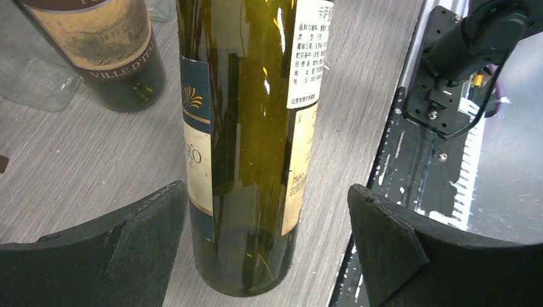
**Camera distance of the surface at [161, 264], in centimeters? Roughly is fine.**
11 centimeters

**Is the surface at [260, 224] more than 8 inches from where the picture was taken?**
no

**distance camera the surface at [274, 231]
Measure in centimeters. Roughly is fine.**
16 centimeters

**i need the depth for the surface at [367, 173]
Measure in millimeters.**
323 millimeters

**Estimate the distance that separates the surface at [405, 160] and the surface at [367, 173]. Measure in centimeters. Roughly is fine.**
6 centimeters

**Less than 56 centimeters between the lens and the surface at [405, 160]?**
yes

